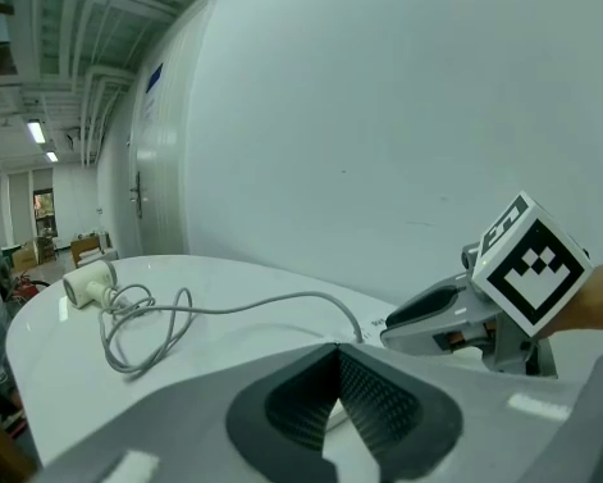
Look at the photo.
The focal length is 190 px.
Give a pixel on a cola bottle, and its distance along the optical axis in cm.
not in the image
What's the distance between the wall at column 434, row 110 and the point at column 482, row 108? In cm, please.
8.7
